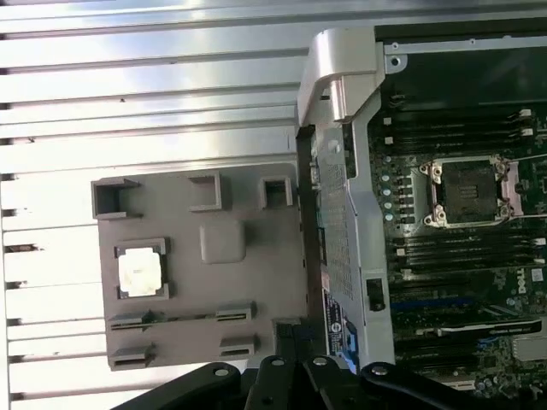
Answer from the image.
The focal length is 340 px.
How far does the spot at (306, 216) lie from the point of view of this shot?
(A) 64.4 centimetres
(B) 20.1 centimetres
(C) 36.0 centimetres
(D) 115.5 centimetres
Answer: C
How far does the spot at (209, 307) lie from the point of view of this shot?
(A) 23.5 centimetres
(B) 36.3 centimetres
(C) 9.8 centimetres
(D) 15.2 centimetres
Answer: B
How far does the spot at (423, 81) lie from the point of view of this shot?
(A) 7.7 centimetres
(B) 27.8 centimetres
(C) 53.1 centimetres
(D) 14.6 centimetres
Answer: B
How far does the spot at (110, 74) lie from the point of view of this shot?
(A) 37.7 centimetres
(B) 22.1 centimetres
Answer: A
